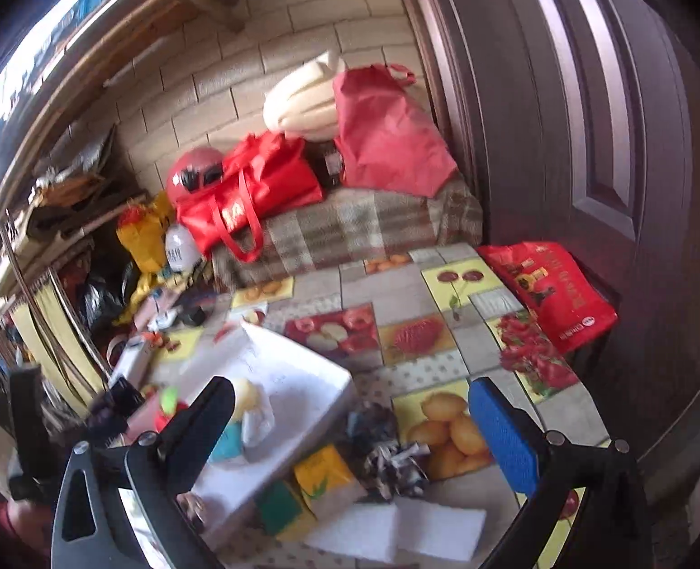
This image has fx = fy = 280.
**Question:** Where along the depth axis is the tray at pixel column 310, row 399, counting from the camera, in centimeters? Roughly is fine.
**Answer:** 34 cm.

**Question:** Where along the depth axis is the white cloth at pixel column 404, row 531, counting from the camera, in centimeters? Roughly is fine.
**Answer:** 17 cm.

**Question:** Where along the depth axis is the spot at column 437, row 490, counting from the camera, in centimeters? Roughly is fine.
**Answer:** 21 cm.

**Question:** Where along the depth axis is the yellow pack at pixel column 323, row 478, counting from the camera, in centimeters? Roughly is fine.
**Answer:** 20 cm.

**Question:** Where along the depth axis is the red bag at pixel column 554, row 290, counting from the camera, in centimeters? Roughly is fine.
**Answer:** 50 cm.

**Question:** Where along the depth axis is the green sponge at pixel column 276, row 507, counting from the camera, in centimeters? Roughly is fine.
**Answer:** 19 cm.

